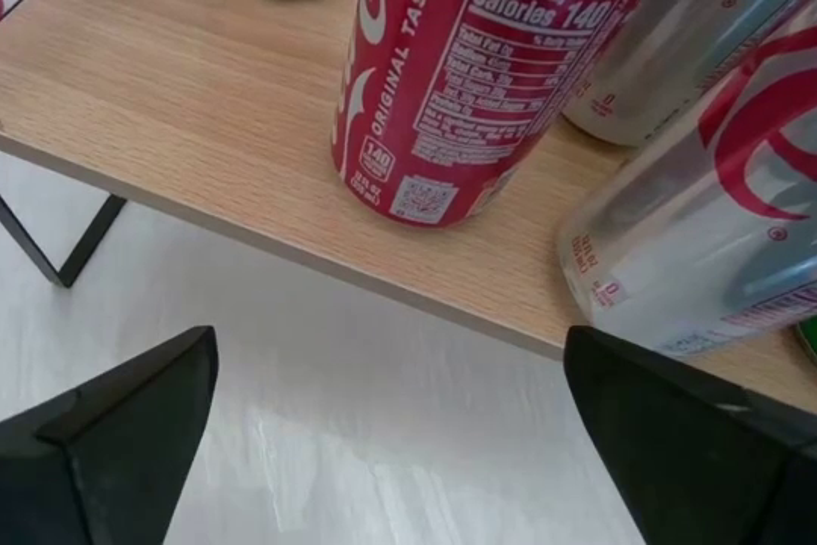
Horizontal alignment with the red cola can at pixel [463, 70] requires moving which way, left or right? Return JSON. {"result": "right"}
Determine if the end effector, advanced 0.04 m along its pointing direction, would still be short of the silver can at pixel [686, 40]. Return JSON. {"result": true}
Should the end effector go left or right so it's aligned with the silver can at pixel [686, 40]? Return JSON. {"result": "right"}
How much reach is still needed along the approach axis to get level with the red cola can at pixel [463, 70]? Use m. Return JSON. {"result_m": 0.029}
